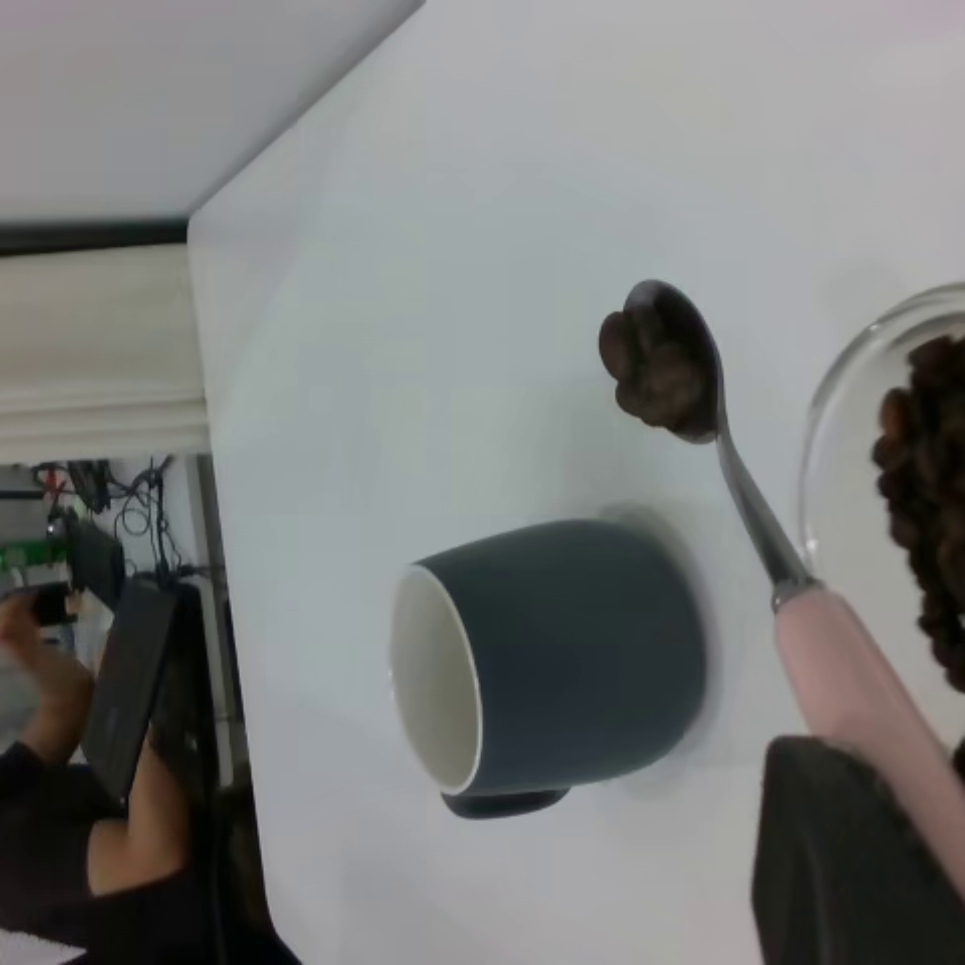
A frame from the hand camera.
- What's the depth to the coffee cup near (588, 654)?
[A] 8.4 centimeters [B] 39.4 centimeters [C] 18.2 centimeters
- [B]
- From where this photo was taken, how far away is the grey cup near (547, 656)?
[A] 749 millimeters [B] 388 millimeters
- [B]
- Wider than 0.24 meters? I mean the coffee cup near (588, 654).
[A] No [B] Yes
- [A]
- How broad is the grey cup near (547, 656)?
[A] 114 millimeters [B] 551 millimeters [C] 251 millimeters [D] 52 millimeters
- [A]
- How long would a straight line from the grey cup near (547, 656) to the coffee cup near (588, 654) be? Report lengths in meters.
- 0.015 meters
